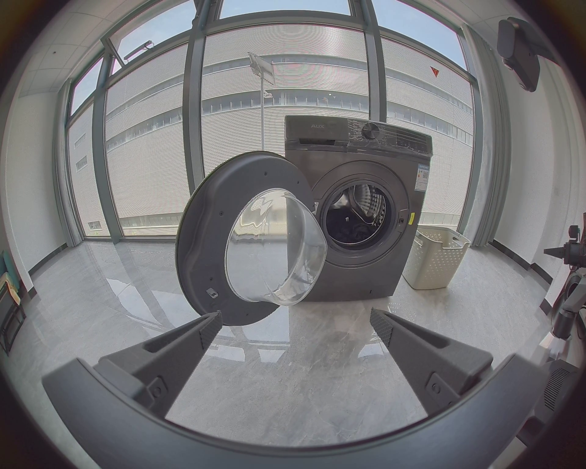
Q: How far is it from the point at 408,302 over to the point at 351,352 in mm? A rough figure will do. Spell it out.
A: Four hundred seventy-six millimetres.
Q: farther from camera: the point at 181,142 or the point at 351,352?
A: The point at 181,142.
Q: Depth to the point at 388,299, please. Measure in mm. A rough figure will do. Spell it out.
A: Seven hundred sixty-seven millimetres.
Q: camera to the point at 204,243 distance pls
Measure in mm. A rough figure will do. Spell it out.
A: Two hundred forty-one millimetres.
Q: depth from camera for the point at 282,129
Measure in mm. A rough figure will do. Spell it out.
A: One thousand ninety-one millimetres.
Q: Depth reading at the point at 432,212 in mm? A rough figure will do. Spell it out.
A: One thousand three hundred fifty-nine millimetres.
Q: Find the distance between the point at 408,302 and the camera. Measure in mm. A rough figure will do. Spell it out.
A: Seven hundred twenty-seven millimetres.
Q: I need the actual distance from the point at 204,243 to the point at 432,212, not the on-screen one. Measure in mm. A rough figure will do. Spell it out.
A: Two thousand fourteen millimetres.
